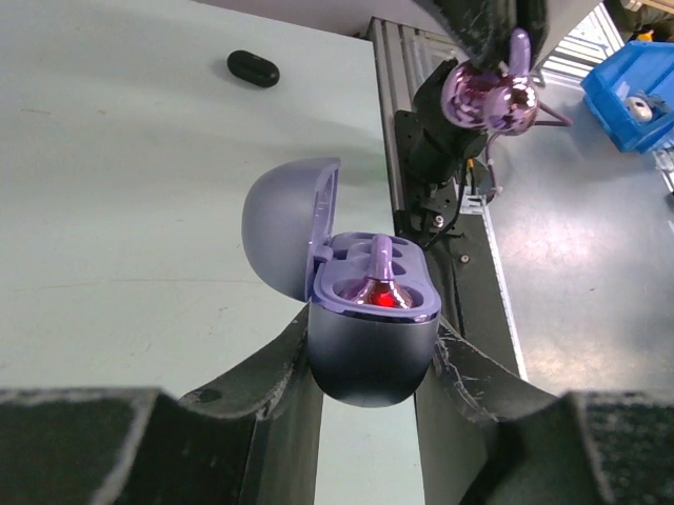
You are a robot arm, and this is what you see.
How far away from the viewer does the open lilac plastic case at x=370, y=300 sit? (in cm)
8.7 cm or so.
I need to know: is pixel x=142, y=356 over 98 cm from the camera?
Nope.
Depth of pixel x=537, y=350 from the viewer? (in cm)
Approximately 49.2 cm.
